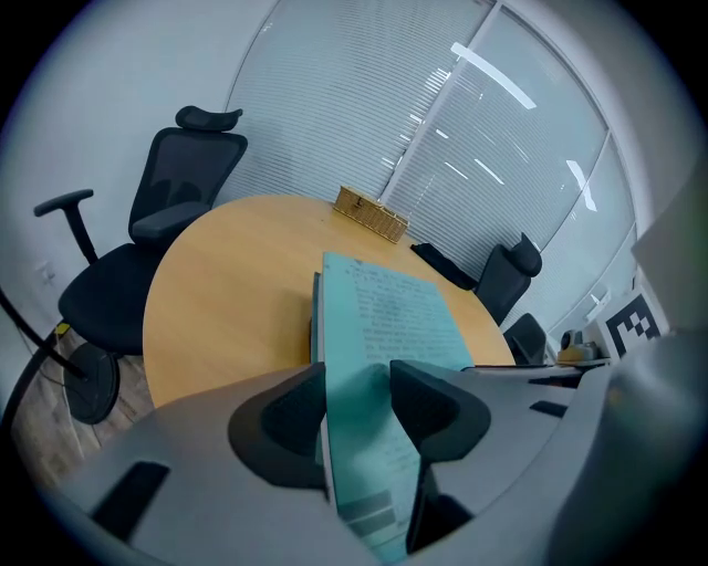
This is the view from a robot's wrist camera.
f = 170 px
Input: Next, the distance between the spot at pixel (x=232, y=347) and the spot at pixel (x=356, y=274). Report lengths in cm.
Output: 14.5
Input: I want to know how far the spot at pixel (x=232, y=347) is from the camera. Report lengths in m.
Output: 0.142
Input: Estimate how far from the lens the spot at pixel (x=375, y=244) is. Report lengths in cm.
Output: 52.4
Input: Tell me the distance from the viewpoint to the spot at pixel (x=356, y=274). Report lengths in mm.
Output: 135
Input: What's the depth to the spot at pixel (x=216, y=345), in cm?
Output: 13.3
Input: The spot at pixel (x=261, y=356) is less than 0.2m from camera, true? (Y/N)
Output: Y
